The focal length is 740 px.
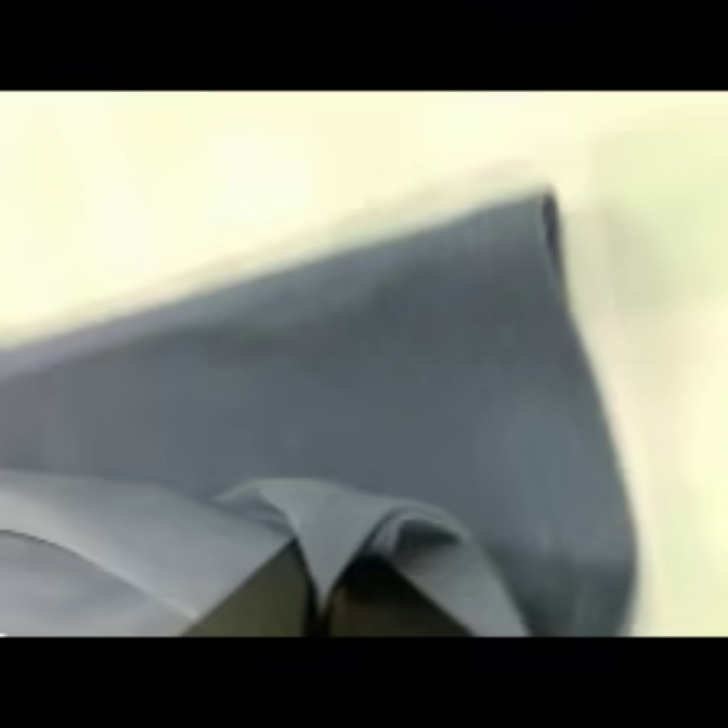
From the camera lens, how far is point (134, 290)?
0.308m

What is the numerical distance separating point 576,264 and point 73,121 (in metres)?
0.216

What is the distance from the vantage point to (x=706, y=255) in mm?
169

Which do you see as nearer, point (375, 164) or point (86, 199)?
point (375, 164)

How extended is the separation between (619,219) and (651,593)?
9.8cm

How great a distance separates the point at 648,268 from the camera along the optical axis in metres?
0.178

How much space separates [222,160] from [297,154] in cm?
3.4

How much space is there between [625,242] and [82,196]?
223 millimetres

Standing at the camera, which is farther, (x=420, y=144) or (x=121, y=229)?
(x=121, y=229)

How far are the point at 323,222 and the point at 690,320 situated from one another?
0.112 metres

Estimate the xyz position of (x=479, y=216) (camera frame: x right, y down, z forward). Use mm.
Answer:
(44, -51, 200)

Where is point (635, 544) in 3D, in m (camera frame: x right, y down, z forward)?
(0.084, 0.037, 0.197)

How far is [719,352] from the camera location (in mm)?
173

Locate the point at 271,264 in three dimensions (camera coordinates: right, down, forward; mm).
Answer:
(-15, -48, 255)

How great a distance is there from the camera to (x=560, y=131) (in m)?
0.183

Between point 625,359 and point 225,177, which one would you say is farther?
point 225,177

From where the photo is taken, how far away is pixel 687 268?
6.78 inches

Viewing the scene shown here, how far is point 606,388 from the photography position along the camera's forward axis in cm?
19.2

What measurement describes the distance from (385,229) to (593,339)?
0.069 m

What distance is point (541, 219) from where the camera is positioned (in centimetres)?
19.0

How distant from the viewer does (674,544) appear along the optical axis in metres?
0.192
